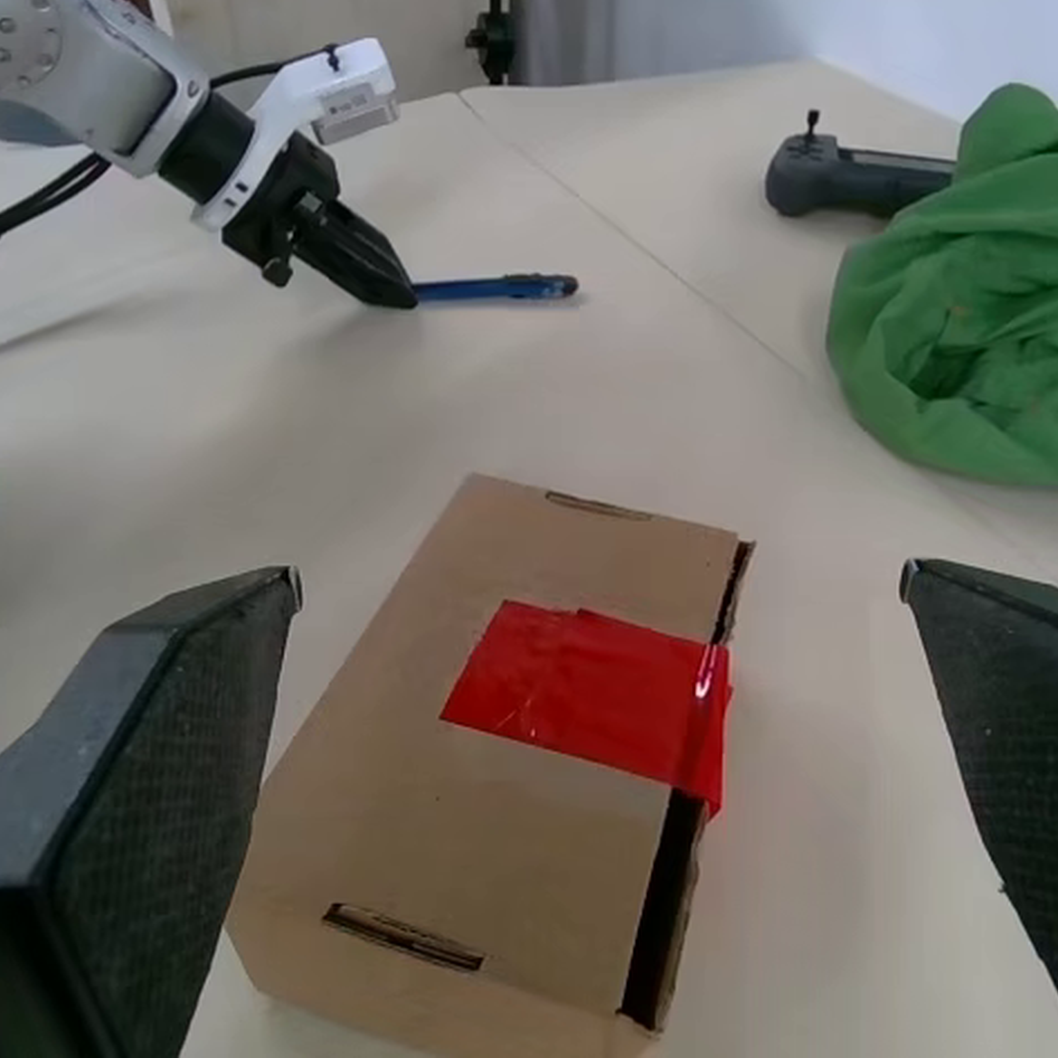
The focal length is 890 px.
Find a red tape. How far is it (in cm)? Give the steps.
Location: (593, 681)
Endpoints: (480, 644), (726, 733)
Size in pixels = sqrt((726 - 480)**2 + (733 - 644)**2) = 262 px
True size ~ 6.8 cm
Distance = focal length * true size / size in pixels = 890 * 6.8 / 262 = 23.1 cm
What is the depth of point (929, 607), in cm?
9.8
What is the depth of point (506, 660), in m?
0.234
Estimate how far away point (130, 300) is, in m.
0.479
